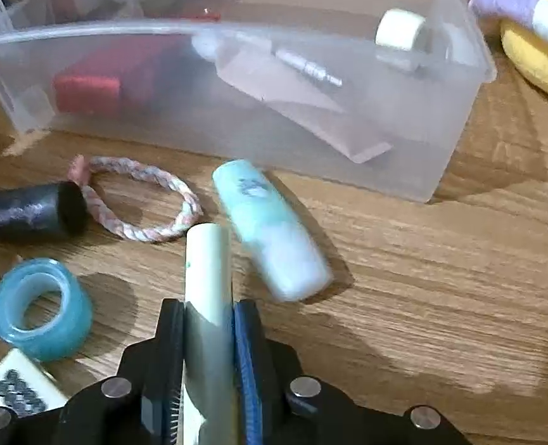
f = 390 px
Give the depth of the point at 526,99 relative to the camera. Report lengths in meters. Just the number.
0.233
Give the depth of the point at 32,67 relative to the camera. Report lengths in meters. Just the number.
0.168
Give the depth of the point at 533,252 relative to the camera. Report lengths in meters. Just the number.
0.158
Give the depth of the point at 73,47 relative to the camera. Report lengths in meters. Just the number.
0.151
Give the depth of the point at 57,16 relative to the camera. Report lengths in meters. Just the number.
0.210
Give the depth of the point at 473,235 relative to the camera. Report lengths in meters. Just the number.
0.164
